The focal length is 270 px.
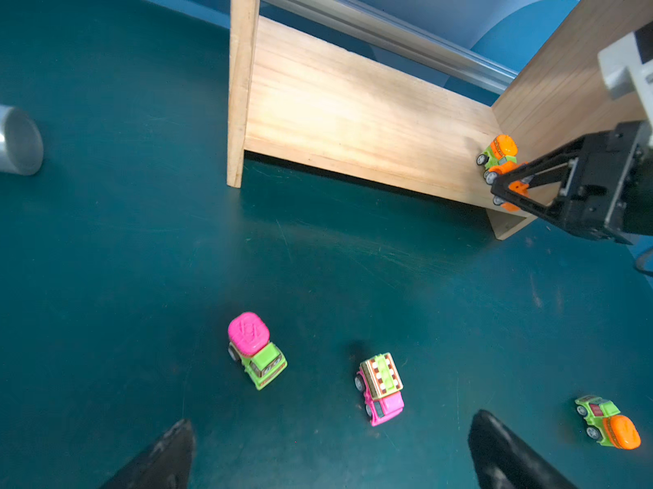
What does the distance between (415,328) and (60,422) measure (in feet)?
0.952

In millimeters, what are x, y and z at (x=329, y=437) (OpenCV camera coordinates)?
(3, 146, 210)

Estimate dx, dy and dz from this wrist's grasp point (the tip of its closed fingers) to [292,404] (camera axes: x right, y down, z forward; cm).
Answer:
(-2.8, 6.3, 12.4)

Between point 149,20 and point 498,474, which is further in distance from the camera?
point 149,20

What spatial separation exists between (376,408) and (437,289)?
16.1cm

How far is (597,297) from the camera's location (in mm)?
430

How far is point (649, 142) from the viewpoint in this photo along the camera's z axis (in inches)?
7.13

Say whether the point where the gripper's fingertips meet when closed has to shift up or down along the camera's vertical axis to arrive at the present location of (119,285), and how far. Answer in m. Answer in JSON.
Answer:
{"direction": "up", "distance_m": 0.028}

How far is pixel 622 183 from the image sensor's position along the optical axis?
0.175 meters

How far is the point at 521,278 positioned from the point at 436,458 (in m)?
0.276

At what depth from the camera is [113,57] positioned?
328 millimetres

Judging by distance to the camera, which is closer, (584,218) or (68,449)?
(68,449)

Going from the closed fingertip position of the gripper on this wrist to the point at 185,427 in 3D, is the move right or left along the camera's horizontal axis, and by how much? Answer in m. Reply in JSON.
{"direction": "left", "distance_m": 0.046}

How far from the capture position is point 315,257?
0.943ft

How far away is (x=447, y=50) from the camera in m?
0.447

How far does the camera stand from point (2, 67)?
276mm

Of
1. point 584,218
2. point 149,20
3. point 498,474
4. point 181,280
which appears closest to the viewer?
point 498,474

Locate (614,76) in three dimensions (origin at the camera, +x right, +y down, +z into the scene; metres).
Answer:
(0.214, -0.116, 0.212)

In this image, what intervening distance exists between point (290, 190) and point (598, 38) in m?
0.388

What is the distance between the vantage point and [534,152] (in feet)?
1.222

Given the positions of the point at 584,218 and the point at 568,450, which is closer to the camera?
the point at 584,218

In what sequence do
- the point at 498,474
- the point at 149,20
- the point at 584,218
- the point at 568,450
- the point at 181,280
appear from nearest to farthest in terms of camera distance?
the point at 498,474, the point at 584,218, the point at 181,280, the point at 568,450, the point at 149,20

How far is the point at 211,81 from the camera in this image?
1.188ft

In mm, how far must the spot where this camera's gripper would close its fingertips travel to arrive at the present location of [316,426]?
145

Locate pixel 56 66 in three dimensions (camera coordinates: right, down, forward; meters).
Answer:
(-0.271, -0.167, 0.297)

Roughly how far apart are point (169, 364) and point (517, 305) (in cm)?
40.6

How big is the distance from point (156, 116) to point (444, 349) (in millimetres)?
387
